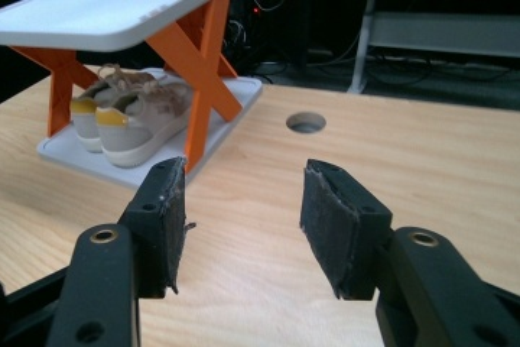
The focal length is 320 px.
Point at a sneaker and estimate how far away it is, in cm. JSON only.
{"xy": [146, 116], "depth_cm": 35.5}
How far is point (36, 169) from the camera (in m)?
0.409
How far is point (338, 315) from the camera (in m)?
0.225
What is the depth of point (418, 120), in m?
0.374
